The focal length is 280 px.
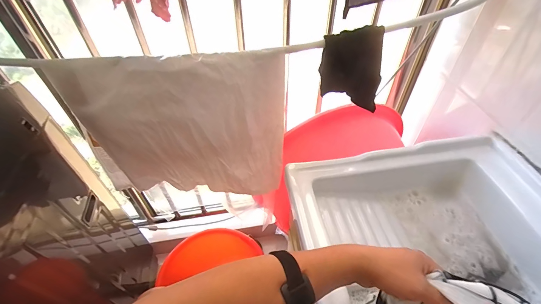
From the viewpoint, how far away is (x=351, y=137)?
0.85 meters

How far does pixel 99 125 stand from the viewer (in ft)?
2.04

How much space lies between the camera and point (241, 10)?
62.7cm

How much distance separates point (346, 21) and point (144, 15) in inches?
18.36

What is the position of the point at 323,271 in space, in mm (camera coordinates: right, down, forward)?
(63, 141, 326)

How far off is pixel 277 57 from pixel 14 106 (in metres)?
0.52

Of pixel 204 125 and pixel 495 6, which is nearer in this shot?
pixel 204 125

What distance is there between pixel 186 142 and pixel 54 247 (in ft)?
2.96

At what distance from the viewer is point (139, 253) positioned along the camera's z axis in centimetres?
124.3

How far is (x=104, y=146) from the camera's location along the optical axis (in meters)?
0.70

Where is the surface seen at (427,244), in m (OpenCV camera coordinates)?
(0.331, 0.196, 0.582)

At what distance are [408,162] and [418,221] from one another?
0.14m

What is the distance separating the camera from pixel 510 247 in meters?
0.56

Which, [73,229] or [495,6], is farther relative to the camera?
[73,229]

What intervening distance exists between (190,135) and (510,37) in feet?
2.79

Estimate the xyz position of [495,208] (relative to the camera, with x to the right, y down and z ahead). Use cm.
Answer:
(47.9, 11.9, 58.6)

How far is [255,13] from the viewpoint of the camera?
651mm

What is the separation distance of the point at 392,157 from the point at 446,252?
22.6cm

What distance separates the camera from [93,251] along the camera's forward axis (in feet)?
3.91

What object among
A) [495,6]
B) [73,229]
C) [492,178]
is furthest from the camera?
[73,229]

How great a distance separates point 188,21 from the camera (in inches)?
24.76

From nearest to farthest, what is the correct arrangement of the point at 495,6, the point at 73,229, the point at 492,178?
the point at 492,178 < the point at 495,6 < the point at 73,229

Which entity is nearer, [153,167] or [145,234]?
[153,167]
